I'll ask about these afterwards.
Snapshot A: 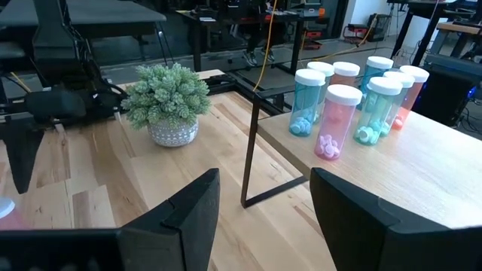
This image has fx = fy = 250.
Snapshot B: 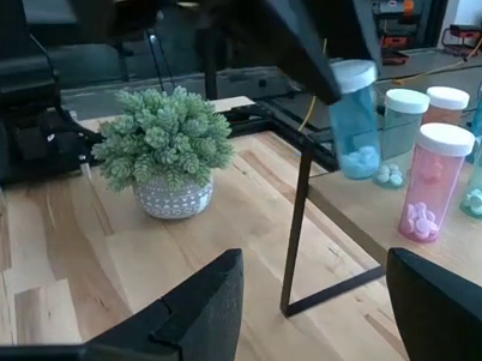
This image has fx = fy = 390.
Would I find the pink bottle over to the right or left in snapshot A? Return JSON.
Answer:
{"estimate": "right"}
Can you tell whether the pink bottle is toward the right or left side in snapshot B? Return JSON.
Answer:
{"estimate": "right"}
